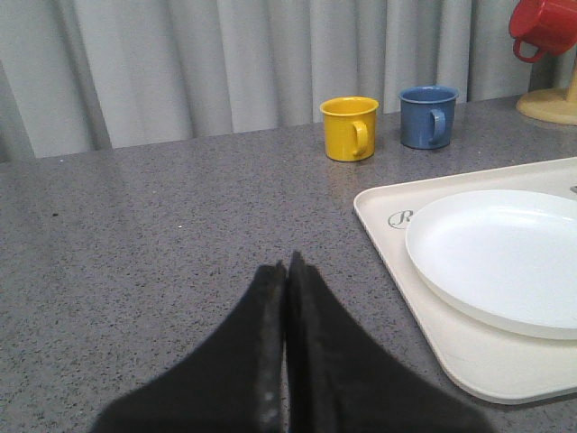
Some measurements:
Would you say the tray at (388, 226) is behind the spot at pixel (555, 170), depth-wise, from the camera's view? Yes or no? no
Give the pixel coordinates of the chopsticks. chopsticks not found
